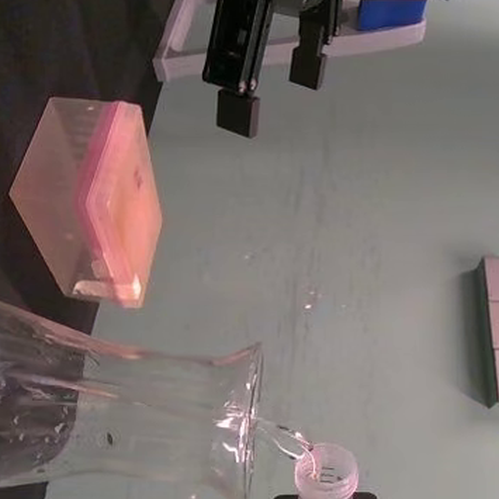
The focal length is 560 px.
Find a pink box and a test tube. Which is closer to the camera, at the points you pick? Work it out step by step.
Pink box: pixel (85, 197), depth: about 29.7 cm
Test tube: pixel (325, 477), depth: about 15.2 cm
Depths: 15.2 < 29.7
Closer to the camera: test tube
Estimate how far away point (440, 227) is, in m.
0.983
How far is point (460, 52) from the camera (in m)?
1.204
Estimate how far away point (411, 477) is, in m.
0.779
